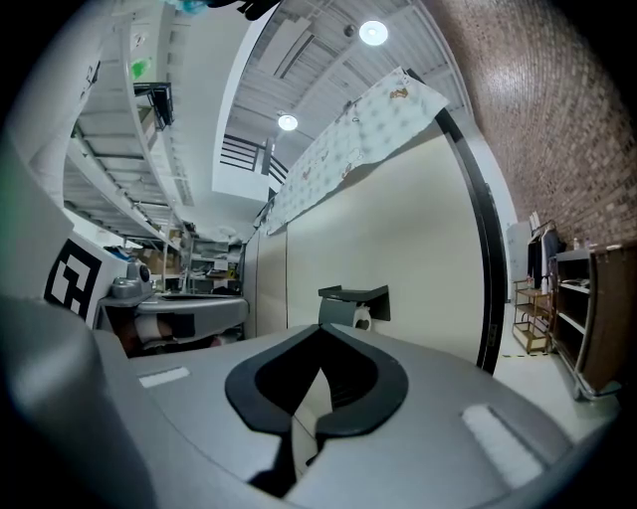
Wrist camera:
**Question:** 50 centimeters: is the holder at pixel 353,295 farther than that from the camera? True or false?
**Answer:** false

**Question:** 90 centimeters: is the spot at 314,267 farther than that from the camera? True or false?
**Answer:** false

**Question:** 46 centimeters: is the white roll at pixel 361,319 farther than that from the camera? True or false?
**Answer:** false

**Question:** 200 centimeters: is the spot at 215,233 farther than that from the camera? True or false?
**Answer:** true

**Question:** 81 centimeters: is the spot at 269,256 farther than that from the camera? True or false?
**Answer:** true

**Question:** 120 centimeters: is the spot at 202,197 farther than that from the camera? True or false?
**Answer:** true

